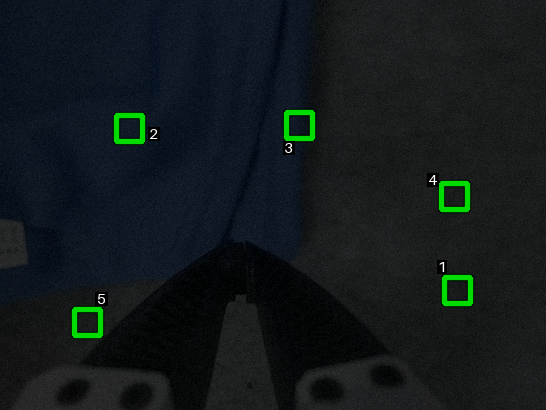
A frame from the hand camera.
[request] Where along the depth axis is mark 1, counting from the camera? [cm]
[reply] ~18.2 cm
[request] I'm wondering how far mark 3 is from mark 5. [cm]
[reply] ~14.0 cm
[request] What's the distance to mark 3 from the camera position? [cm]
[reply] ~15.9 cm
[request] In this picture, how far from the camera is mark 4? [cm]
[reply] ~17.0 cm
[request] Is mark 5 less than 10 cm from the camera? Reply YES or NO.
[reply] NO
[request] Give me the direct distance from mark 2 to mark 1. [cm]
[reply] ~16.5 cm
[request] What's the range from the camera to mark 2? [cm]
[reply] ~16.3 cm
